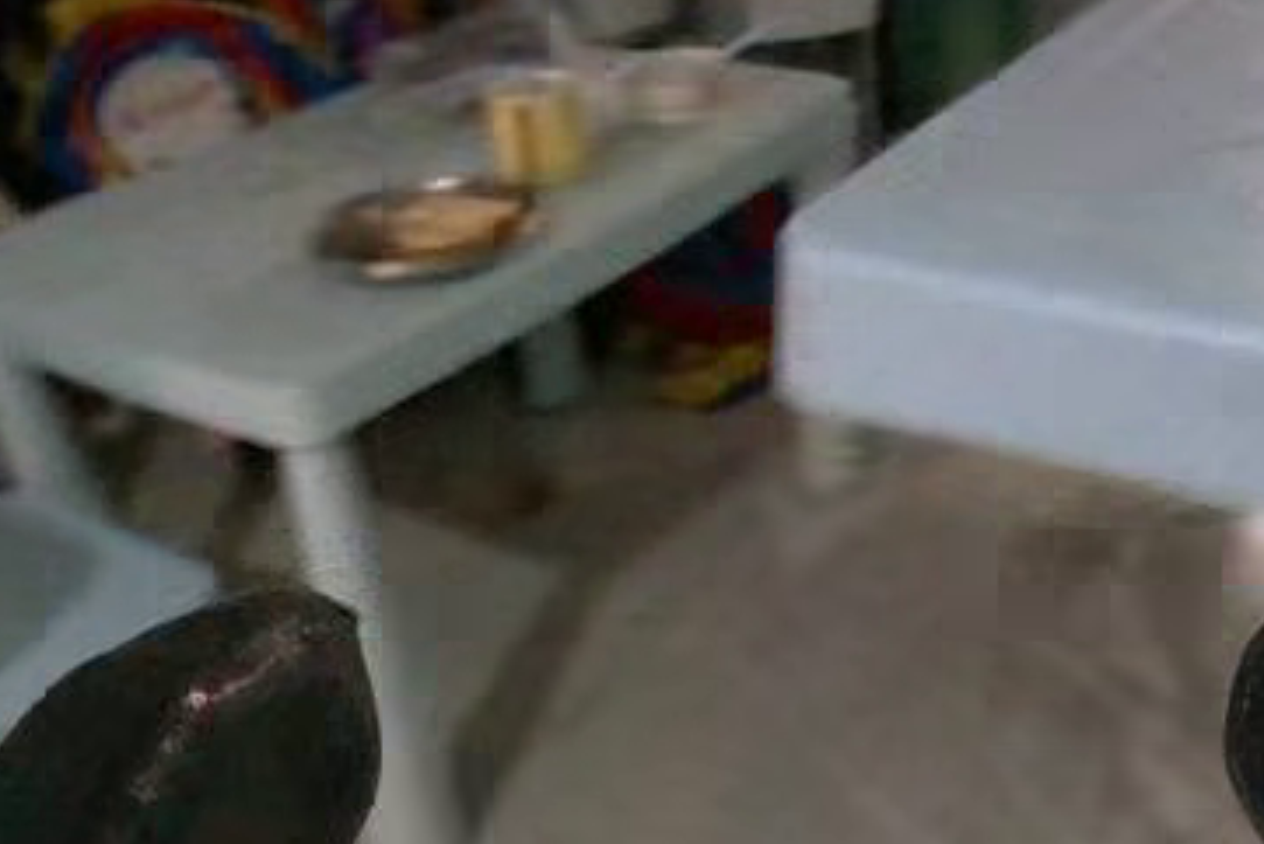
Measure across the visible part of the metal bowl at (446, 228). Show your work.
True size ≈ 16.4 cm
Endpoints: (319, 242), (539, 218)
Apparent size = √((539 - 319)² + (242 - 218)²) = 221 px
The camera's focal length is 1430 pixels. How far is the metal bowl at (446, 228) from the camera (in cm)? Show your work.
Depth = focal length · true size / apparent size = 1430 · 16.4 / 221 = 106.1 cm
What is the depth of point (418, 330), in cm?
99.5
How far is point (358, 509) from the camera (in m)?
1.012
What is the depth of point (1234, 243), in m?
0.352
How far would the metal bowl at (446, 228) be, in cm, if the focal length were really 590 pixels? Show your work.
Depth = focal length · true size / apparent size = 590 · 16.4 / 221 = 43.8 cm
